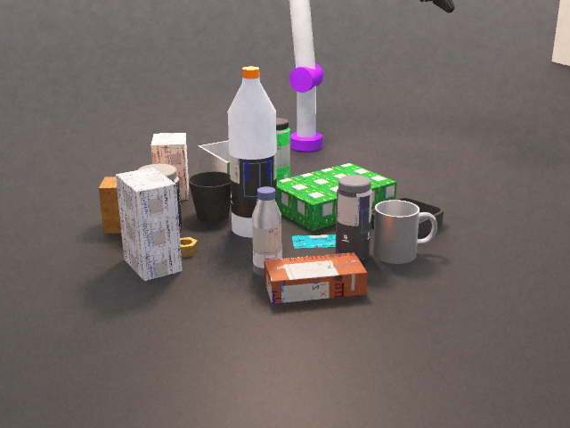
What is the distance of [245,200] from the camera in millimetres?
1334

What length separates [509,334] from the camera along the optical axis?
1.043 metres

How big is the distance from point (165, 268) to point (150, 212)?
0.107 m

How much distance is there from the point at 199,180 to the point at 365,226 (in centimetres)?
39.1

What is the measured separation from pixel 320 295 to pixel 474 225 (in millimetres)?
430

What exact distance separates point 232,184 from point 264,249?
195mm

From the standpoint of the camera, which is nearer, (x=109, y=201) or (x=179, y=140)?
(x=109, y=201)

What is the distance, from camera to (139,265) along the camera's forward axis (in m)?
1.207

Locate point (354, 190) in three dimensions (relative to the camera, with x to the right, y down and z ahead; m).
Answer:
(0.116, -0.040, 1.211)

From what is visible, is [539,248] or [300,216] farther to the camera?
[300,216]

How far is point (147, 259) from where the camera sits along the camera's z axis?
46.90 inches

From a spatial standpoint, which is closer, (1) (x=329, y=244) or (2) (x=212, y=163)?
(1) (x=329, y=244)

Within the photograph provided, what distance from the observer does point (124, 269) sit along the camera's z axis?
1.242 m

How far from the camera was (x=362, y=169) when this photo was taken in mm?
1549

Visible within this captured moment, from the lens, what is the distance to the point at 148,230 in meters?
1.174

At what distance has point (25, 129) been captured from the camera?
204.4 cm

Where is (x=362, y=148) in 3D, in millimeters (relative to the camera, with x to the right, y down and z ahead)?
(201, -171, 1871)
